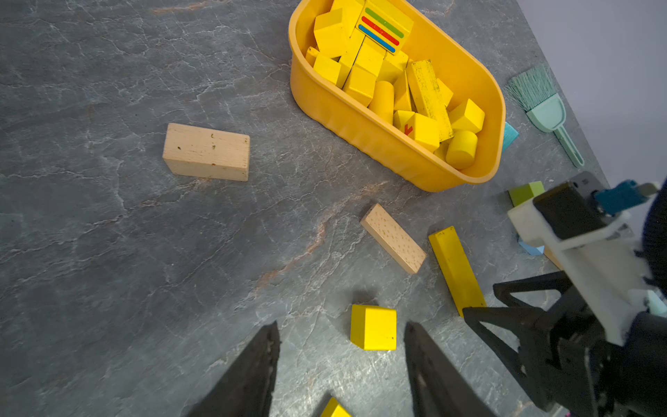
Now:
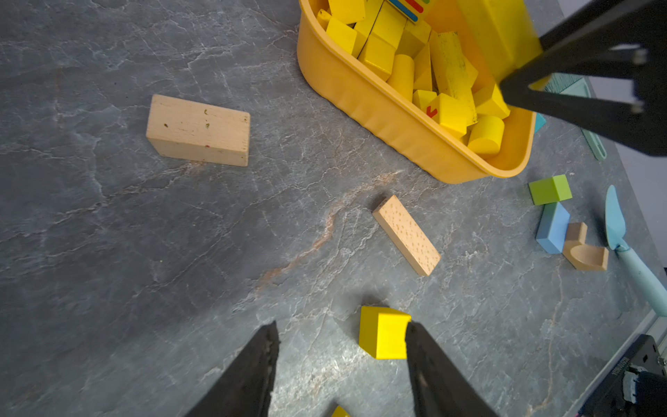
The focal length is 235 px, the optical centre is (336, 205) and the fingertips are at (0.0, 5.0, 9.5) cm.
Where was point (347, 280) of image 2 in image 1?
[338, 281]
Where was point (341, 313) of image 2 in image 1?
[333, 311]
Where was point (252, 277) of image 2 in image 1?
[252, 278]
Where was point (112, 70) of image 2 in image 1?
[134, 104]
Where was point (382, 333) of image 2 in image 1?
[369, 327]
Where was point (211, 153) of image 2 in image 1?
[216, 170]
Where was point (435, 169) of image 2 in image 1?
[416, 179]
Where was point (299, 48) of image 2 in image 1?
[292, 79]
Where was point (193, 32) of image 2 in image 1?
[201, 70]
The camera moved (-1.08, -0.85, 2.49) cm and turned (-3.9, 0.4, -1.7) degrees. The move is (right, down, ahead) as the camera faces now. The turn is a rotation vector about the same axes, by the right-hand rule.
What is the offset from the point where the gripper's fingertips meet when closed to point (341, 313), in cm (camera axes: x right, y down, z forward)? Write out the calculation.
In image 1: (333, 311)
Lens distortion: small
Without the rotation = (333, 311) rotated by (3.9, -0.4, 1.7) degrees = (329, 292)
Shift in y = 292 - 313 = -21 px
Pixels from centre = 292 - 205 = 87 px
Depth = (focal length * move down - pixels from centre * move ahead) / shift = (235 * (-0.85) - 87 * 2.49) / (-21) = (-199.75 - 216.63) / (-21) = -416.38 / (-21) = 19.8 cm
Right of the camera: about 0.4 cm
Down from the camera: about 8.6 cm
Offset = (right, down, depth) - fingertips = (0.4, 8.6, 19.8) - (0.0, 5.0, 9.5) = (0.4, 3.6, 10.3) cm
Between the fingers? no
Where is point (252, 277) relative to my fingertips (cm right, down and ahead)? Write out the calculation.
In image 1: (252, 278)
Lens distortion: small
Without the rotation = (252, 278) rotated by (3.9, -0.4, 1.7) degrees = (250, 258)
Shift in y = 258 - 277 = -19 px
Pixels from centre = 258 - 205 = 53 px
Depth = (focal length * move down - pixels from centre * move ahead) / shift = (235 * (-0.85) - 53 * 2.49) / (-19) = (-199.75 - 131.97) / (-19) = -331.72 / (-19) = 17.5 cm
Right of the camera: about -6.2 cm
Down from the camera: about 5.0 cm
Offset = (right, down, depth) - fingertips = (-6.2, 5.0, 17.5) - (0.0, 5.0, 9.5) = (-6.2, 0.0, 8.0) cm
Between the fingers? no
